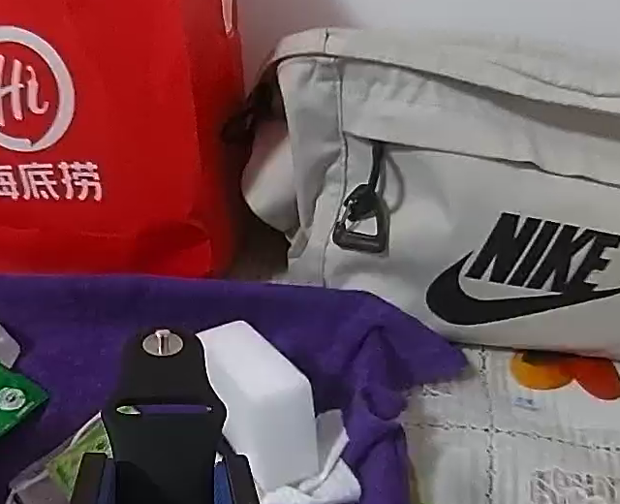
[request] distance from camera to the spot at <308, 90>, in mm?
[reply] 340mm
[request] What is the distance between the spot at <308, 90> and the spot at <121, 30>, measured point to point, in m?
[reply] 0.111m
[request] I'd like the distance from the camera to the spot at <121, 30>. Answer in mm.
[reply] 305mm
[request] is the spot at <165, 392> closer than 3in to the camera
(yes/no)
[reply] no
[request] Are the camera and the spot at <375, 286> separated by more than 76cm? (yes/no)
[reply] no
